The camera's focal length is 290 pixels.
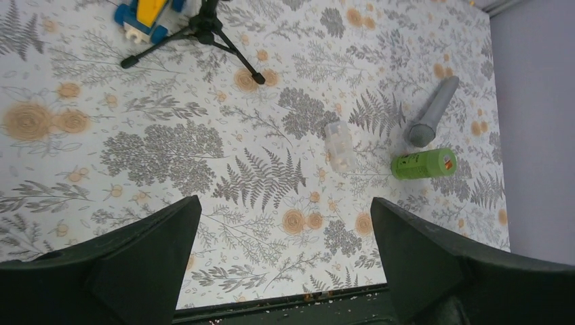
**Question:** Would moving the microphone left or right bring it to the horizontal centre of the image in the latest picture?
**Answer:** left

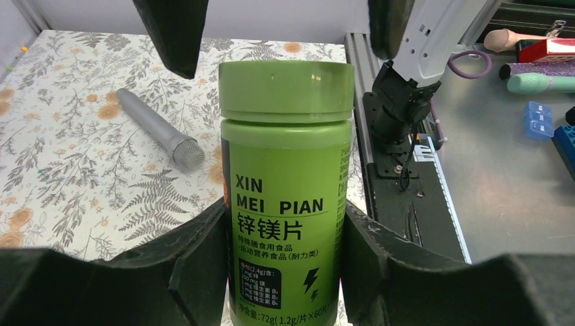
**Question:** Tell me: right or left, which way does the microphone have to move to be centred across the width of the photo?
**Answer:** right

